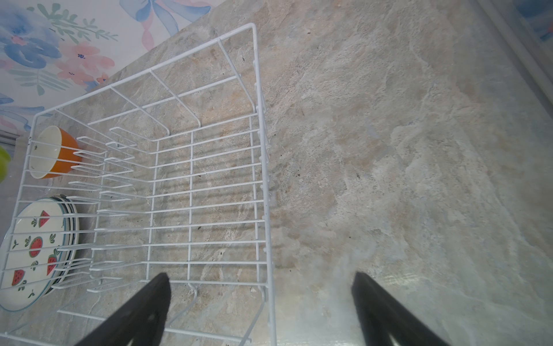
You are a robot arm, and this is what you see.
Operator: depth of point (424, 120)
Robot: 0.242 metres
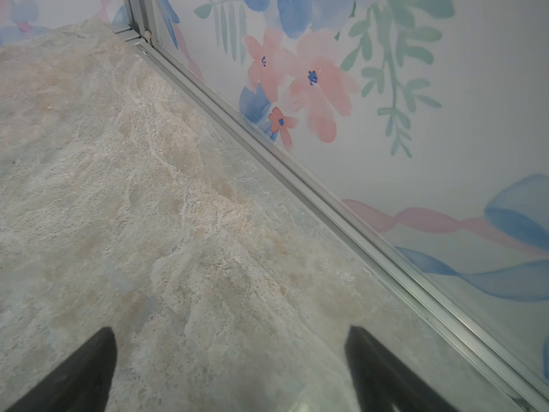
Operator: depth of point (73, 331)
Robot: 0.144 metres
